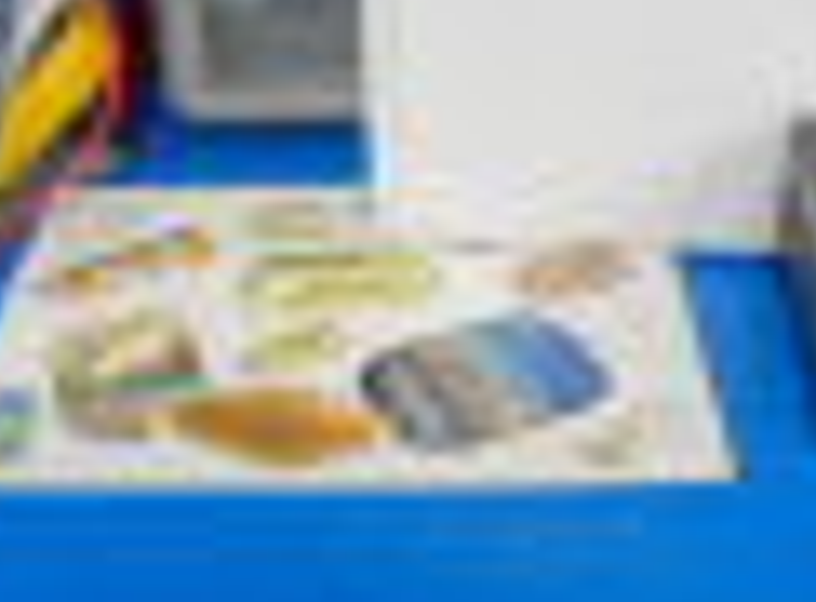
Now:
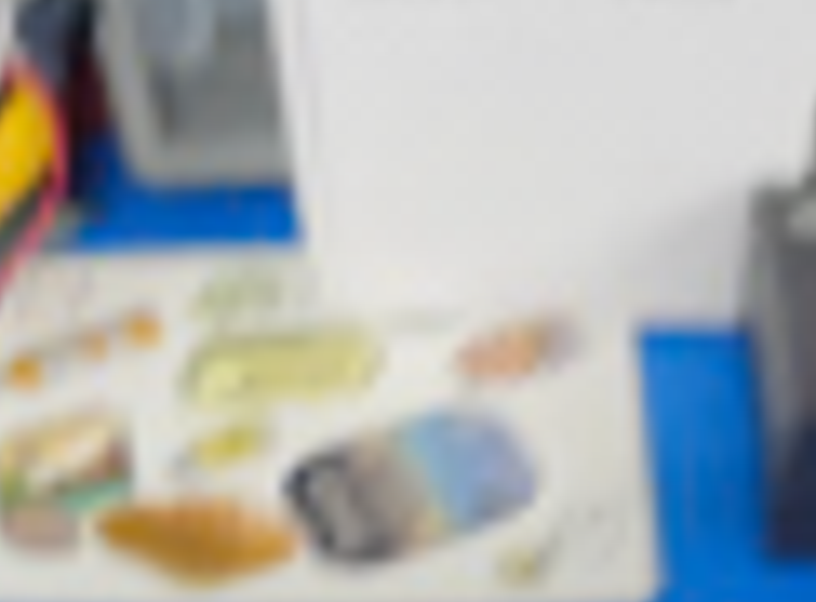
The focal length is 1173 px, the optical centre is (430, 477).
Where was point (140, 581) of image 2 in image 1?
[218, 463]
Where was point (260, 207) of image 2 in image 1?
[305, 147]
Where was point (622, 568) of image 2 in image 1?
[697, 451]
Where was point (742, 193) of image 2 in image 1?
[782, 125]
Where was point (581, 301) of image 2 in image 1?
[622, 234]
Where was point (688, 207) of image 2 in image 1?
[731, 138]
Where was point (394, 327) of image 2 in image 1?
[447, 250]
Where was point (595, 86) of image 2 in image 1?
[655, 19]
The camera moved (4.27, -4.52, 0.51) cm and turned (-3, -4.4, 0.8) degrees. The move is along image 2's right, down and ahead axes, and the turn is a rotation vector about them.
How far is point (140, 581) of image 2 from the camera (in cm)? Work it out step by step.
Match in image 1: (218, 463)
Lens distortion: small
With the camera's turn undone = (218, 463) rotated by (3, 4.4, -0.8) degrees = (309, 404)
Shift in y = 404 − 581 = -177 px
Pixels from centre = 404 − 477 = -73 px
Depth = (focal length × move down − pixels from centre × move ahead) / shift = (1173 × (-4.52) − (-73) × 0.51) / (-177) = (-5301.96 − (-37.23)) / (-177) = -5264.73 / (-177) = 29.7 cm
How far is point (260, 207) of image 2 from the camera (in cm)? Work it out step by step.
Match in image 1: (305, 147)
Lens distortion: too large to triangulate
Depth ≈ 41.0 cm
